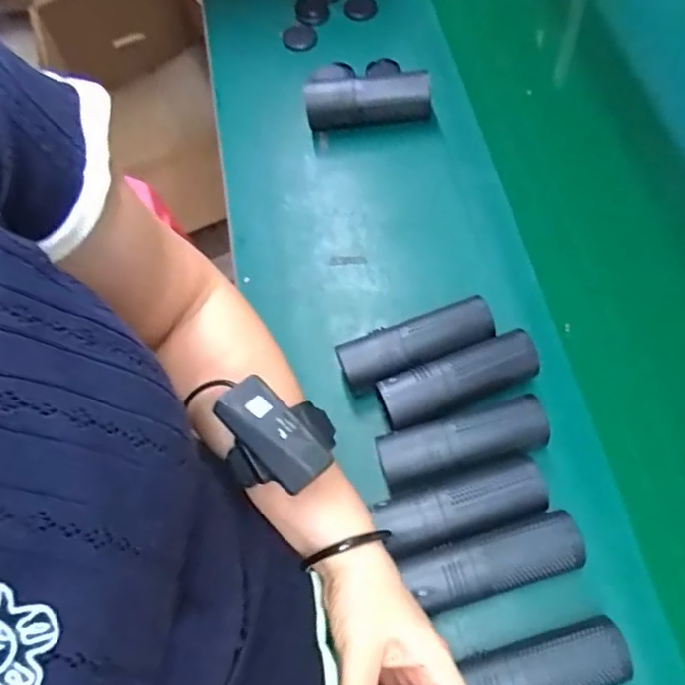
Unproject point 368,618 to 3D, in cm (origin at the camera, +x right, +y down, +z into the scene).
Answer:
(1.5, 16.2, 31.2)

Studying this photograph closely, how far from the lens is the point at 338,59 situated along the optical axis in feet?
2.850

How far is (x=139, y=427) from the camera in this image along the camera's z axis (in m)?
0.203

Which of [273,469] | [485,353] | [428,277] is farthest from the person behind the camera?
[428,277]

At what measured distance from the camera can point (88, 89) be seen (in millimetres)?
298

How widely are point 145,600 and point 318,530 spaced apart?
157mm

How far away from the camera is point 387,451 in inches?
20.41

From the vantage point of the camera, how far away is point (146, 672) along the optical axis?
196 millimetres

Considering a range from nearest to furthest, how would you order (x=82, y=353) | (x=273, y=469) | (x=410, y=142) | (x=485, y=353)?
1. (x=82, y=353)
2. (x=273, y=469)
3. (x=485, y=353)
4. (x=410, y=142)

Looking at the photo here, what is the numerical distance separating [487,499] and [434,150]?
19.52 inches

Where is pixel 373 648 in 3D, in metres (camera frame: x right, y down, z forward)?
(0.018, 0.175, 0.301)

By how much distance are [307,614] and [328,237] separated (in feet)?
1.503

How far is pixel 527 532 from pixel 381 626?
0.205 metres

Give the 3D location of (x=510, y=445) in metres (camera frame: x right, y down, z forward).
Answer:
(0.160, 0.099, 0.510)

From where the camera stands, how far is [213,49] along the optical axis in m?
0.930

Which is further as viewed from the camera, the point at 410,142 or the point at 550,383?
the point at 410,142

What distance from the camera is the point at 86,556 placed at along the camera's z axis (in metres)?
0.179

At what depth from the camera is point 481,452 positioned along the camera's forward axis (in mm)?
508

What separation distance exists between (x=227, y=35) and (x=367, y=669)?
93.1cm

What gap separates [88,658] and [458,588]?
1.116 feet

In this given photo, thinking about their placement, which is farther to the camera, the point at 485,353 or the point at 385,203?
the point at 385,203

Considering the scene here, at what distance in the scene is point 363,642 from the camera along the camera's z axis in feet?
0.995

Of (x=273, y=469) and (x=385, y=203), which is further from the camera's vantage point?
(x=385, y=203)
